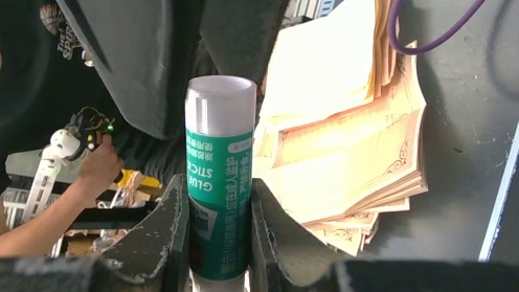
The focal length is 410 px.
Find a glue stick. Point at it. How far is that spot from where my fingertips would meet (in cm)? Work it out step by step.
Where the fingertips would meet: pixel (223, 181), depth ≈ 14.9 cm
Glue stick: pixel (220, 186), depth ≈ 11.3 cm
Forward = object depth - fingertip depth = 11.3 - 14.9 = -3.6 cm
Right of the fingertips ≈ 0.0 cm
Down from the fingertips ≈ -0.3 cm
Distance = √(forward² + right² + down²) = √((-3.6)² + 0.0² + (-0.3)²) = 3.6 cm
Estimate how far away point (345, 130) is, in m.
0.53
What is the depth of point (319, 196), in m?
0.52
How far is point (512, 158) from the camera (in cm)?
36.1
